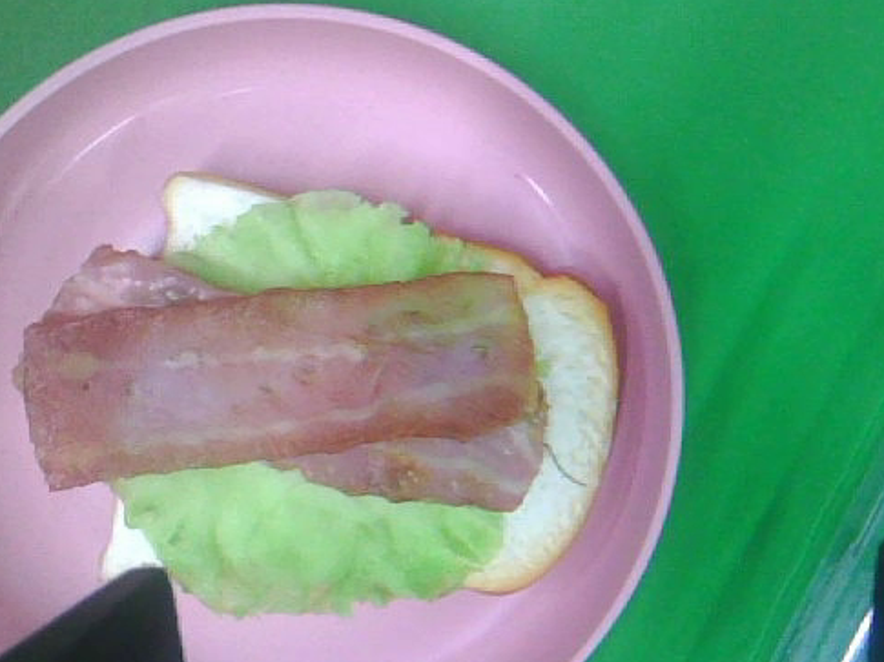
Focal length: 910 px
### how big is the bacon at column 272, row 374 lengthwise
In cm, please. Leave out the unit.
12.6

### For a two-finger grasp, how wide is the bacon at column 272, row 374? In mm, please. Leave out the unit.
43

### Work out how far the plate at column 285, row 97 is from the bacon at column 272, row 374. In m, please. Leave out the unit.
0.077

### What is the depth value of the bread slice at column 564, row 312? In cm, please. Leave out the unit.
25.9

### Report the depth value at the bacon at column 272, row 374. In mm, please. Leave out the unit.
235

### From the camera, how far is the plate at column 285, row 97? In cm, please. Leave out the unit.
25.0

